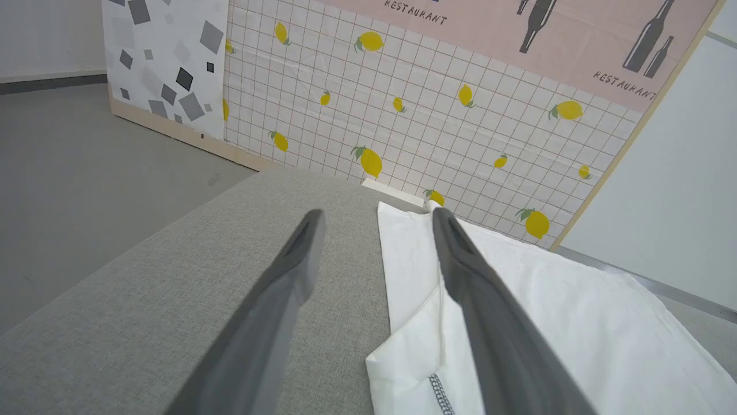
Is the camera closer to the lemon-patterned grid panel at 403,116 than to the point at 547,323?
Nope
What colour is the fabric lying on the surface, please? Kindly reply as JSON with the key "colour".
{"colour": "white"}
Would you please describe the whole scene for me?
Two dark gripper fingers reach over a grey surface, with a piece of white fabric spread out on the right. Behind it stands a panel with a grid and yellow lemons, topped by a pink band with bottle drawings and the word "RESTAURANT". To the left is a white section patterned with grey and black squares.
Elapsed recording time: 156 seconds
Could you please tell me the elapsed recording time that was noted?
The elapsed recording time is 156 seconds.
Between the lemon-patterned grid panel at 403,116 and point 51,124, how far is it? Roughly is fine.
134 cm
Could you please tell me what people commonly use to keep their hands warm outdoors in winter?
Gloves or mittens
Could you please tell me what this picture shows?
It shows two dark gripper fingers above a grey surface with white fabric on it, in front of decorated panels.
